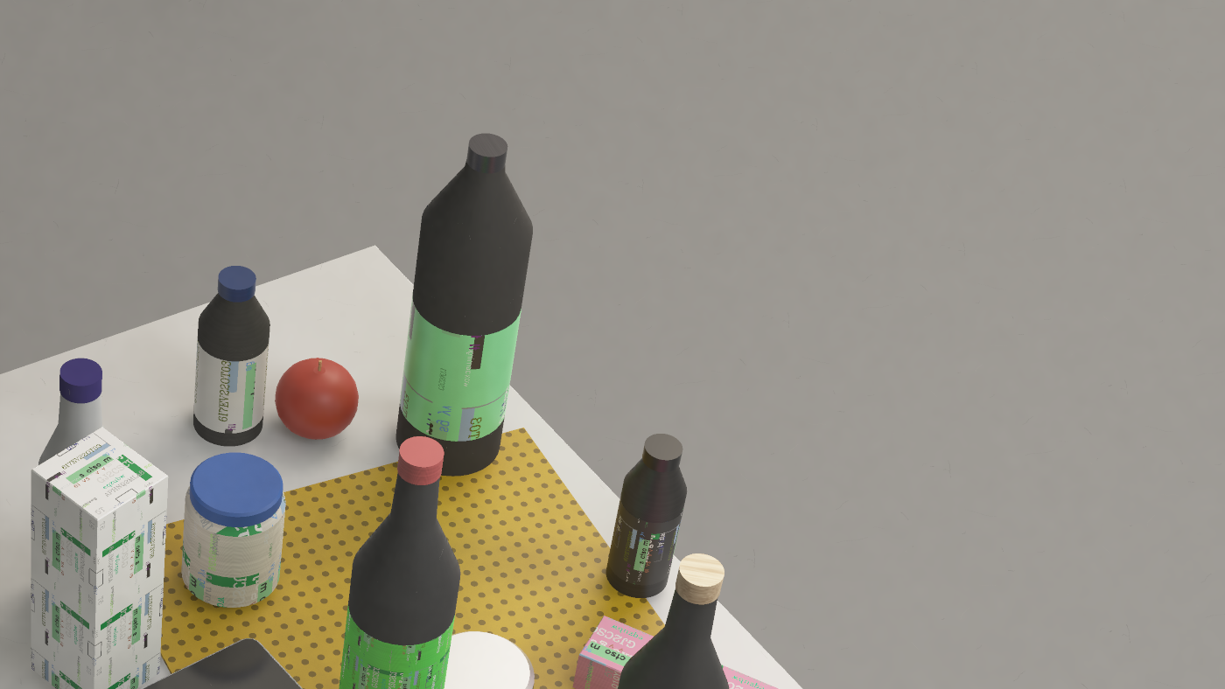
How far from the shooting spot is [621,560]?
7.002 feet

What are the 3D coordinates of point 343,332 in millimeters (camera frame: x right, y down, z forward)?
(-235, -10, 2350)

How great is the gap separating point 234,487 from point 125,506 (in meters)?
0.175

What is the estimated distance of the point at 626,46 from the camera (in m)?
4.164

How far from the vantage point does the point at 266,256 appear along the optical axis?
12.021 ft

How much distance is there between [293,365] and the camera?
2.226m

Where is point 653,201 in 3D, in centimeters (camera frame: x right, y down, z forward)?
(5.9, -20.6, 387.7)

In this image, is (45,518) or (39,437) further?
(39,437)

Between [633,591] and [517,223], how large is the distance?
1.020ft

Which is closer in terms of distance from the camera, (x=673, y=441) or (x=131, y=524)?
(x=131, y=524)

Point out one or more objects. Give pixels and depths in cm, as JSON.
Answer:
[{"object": "box", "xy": [97, 566], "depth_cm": 188.1}]

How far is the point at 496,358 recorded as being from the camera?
84.93 inches

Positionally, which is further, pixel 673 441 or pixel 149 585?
pixel 673 441

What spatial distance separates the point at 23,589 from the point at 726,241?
1893 millimetres

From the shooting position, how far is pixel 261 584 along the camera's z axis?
2073 mm

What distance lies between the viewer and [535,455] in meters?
2.261

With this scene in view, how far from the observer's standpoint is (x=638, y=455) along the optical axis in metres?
3.467

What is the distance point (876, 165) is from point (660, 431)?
2.358 feet
